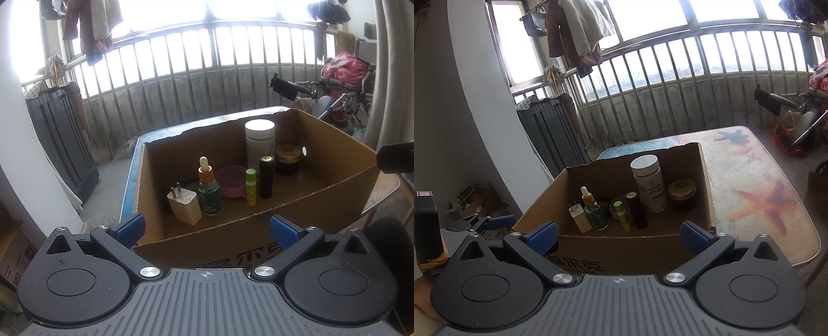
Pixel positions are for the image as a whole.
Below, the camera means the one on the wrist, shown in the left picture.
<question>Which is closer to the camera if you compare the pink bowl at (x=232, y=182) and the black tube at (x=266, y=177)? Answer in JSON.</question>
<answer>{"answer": "black tube"}</answer>
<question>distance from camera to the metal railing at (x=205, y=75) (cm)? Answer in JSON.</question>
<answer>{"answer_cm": 156.1}</answer>
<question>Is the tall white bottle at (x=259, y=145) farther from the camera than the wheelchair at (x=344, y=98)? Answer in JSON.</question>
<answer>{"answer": false}</answer>
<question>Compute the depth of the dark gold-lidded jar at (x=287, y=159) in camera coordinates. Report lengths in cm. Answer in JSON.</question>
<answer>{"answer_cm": 33.8}</answer>
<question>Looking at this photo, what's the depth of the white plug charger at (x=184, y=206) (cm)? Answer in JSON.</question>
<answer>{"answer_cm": 27.0}</answer>
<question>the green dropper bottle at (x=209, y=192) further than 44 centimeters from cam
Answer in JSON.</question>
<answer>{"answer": false}</answer>
